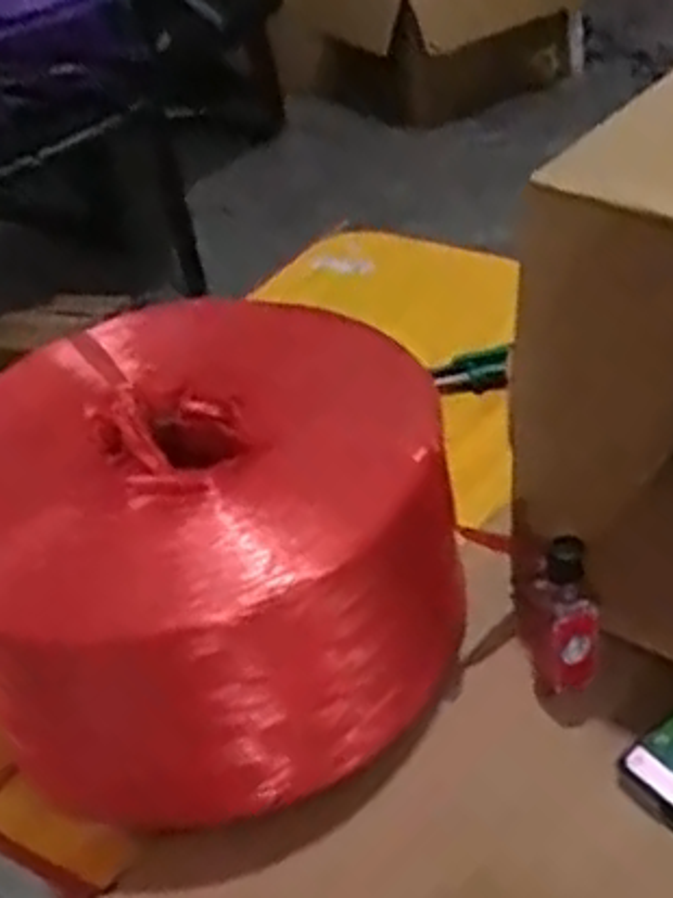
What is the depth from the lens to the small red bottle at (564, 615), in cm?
58.1
